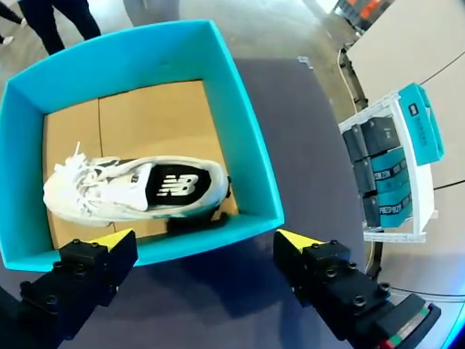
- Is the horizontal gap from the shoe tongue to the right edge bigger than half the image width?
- Yes
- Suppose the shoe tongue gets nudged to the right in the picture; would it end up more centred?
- Yes
